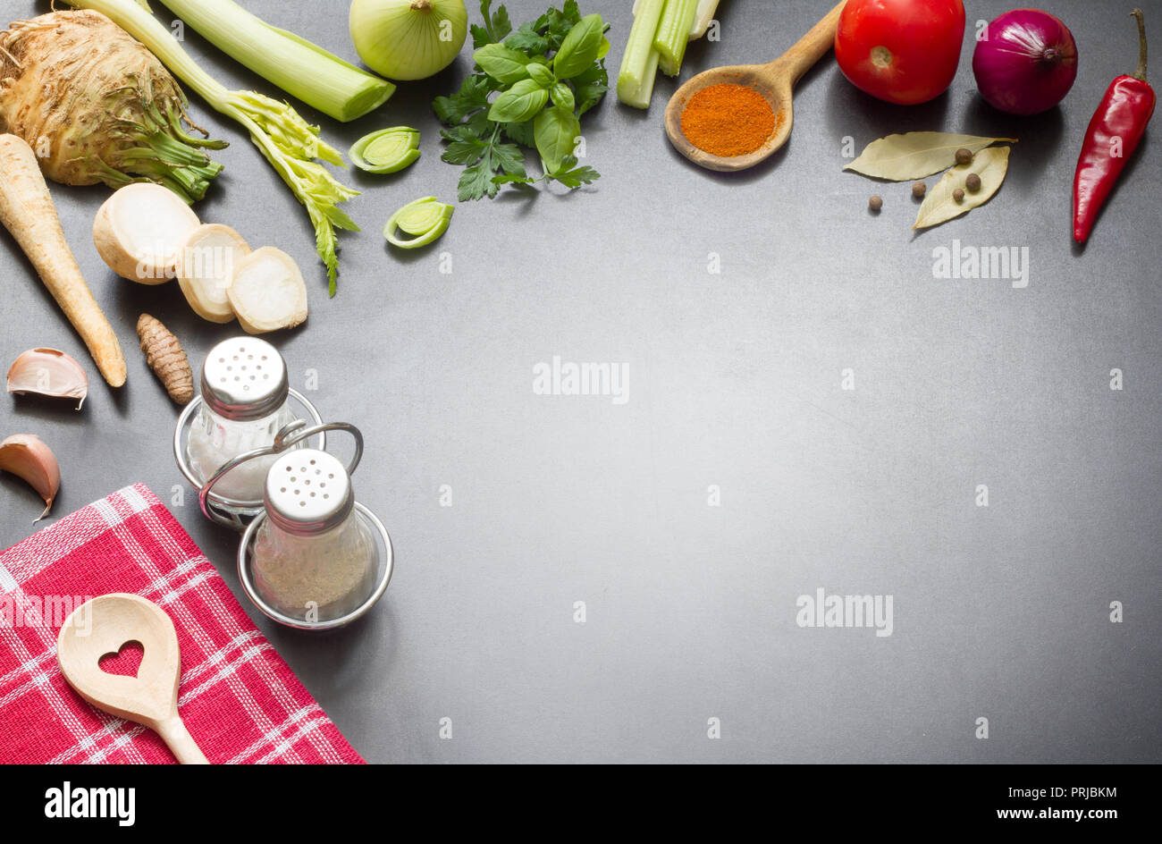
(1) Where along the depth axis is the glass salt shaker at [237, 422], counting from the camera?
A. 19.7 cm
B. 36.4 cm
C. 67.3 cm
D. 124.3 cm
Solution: C
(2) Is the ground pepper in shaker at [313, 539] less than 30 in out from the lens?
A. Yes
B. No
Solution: A
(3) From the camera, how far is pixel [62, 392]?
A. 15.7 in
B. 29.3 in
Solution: B
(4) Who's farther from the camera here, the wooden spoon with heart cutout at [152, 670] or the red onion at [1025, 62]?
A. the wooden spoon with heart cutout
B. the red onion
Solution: B
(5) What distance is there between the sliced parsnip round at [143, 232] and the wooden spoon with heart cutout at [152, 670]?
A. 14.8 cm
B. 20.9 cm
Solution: B
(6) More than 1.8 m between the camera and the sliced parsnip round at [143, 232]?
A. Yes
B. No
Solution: B
